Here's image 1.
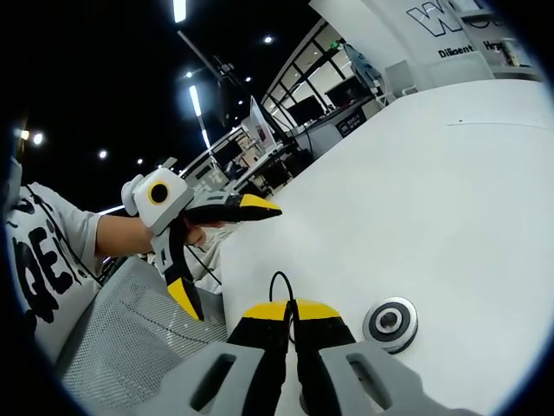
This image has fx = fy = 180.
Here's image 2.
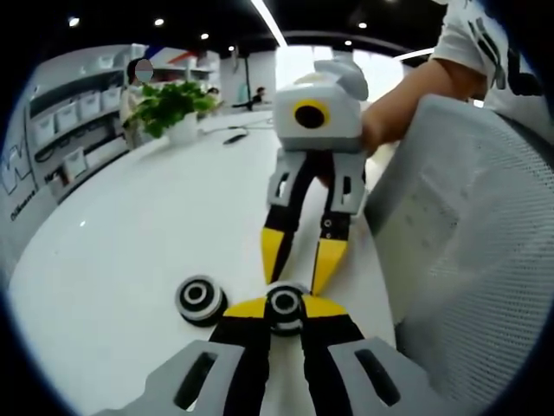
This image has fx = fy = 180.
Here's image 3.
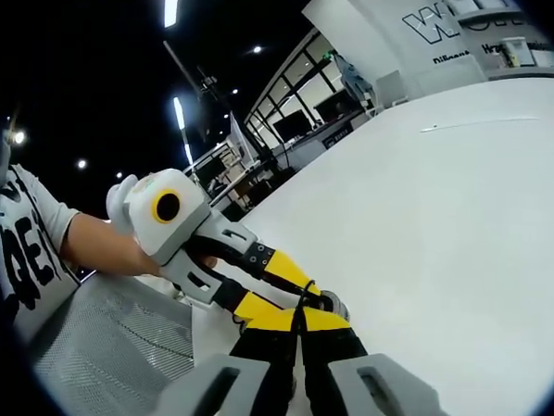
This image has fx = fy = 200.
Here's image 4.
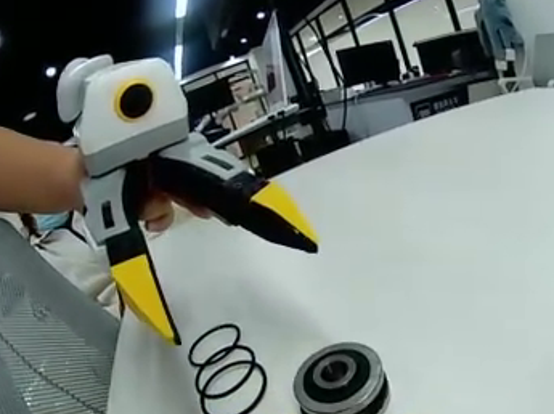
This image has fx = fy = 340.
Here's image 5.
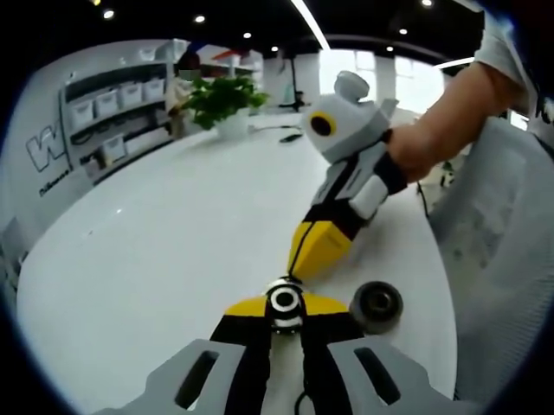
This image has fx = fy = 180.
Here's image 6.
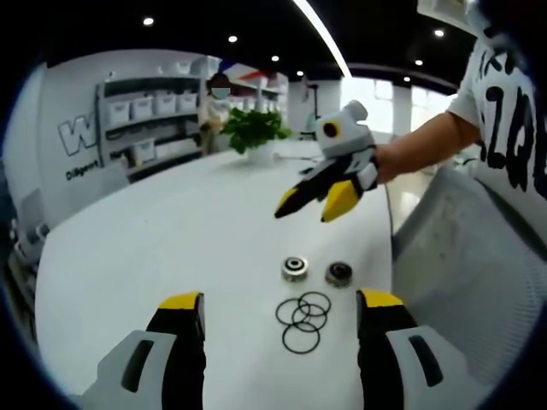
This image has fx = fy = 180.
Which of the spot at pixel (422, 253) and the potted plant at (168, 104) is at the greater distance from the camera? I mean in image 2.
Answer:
The potted plant at (168, 104).
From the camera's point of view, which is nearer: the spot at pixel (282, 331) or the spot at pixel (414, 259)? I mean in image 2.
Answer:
The spot at pixel (282, 331).
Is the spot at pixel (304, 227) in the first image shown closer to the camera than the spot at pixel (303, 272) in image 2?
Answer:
Nope.
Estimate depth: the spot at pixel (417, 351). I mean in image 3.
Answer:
67 mm.
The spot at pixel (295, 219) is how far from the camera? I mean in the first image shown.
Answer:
377 mm.
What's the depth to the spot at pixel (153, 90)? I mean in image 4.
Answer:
200 mm.
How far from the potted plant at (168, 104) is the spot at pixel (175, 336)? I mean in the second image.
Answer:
733 mm.
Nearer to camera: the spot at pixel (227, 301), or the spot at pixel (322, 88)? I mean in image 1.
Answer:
The spot at pixel (227, 301).
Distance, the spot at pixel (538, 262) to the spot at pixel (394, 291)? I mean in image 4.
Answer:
99 mm.
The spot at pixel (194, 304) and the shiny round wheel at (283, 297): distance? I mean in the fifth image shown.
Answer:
82 mm.
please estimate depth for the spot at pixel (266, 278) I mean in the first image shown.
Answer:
273 mm.
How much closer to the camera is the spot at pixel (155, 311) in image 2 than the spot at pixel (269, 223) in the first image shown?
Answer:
331 mm.
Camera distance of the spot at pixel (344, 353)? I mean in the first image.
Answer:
49 mm.
